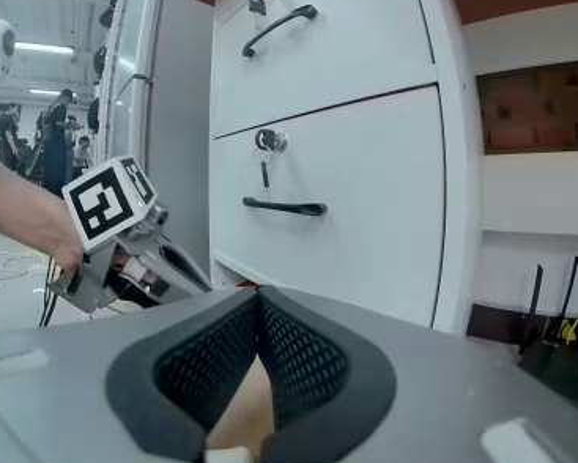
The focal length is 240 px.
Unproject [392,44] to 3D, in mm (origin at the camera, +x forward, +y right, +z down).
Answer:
(133, 81, -130)

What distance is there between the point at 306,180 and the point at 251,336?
5.93 inches

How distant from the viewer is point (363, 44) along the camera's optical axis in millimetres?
148

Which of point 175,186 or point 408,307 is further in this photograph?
point 175,186

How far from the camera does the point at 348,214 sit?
0.20m

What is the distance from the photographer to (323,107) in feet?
0.62

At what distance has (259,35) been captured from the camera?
20.1 cm

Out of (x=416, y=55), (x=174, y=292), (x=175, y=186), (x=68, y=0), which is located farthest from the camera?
(x=68, y=0)

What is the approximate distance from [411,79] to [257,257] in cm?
24.6

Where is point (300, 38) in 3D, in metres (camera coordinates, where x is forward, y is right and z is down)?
(0.186, 0.016, -0.188)

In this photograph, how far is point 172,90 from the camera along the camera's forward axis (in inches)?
22.04

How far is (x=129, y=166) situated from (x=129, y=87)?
0.56 metres

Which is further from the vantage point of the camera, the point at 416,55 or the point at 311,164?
the point at 311,164

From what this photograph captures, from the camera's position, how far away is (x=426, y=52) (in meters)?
0.12

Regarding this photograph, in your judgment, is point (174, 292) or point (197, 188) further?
point (197, 188)

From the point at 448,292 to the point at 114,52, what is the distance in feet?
4.52

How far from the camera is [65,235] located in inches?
7.08

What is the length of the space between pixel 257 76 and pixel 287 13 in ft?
0.27

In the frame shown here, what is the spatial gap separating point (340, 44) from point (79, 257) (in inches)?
12.52

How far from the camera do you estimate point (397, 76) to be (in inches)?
5.48

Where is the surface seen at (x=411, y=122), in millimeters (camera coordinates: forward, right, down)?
(142, 85, -70)

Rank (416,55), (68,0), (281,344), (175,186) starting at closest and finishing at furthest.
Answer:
(281,344) < (416,55) < (175,186) < (68,0)

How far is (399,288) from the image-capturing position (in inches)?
6.82
